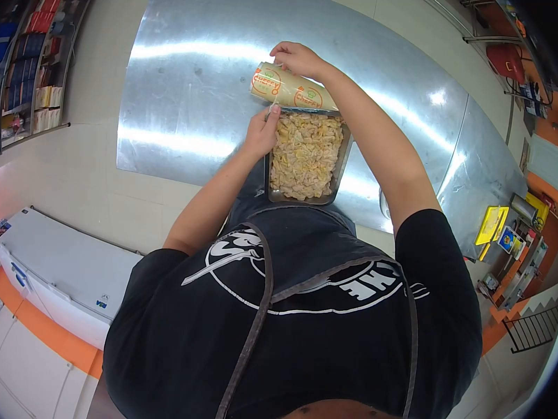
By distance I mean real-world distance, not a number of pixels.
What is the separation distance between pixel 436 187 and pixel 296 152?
60.2 cm

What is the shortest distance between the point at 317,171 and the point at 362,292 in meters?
0.43

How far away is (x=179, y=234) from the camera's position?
1.327ft

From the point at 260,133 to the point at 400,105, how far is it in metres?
0.49

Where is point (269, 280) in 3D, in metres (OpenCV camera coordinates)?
(-0.009, 0.076, 0.221)

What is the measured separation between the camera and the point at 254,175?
684 mm

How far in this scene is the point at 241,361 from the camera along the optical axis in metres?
0.15

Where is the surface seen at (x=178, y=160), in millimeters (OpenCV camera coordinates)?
(-307, -154, 596)

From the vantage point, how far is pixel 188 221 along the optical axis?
41.5cm

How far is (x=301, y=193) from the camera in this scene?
0.64 meters

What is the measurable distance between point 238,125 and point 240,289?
486mm

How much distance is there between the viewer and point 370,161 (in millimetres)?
374

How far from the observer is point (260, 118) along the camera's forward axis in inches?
17.09

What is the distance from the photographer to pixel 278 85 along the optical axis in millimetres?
445

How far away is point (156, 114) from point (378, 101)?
0.67 metres

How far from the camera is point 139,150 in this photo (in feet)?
1.82

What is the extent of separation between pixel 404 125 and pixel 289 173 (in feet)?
1.41

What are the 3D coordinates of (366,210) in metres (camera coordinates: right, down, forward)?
(0.309, 0.000, 0.716)
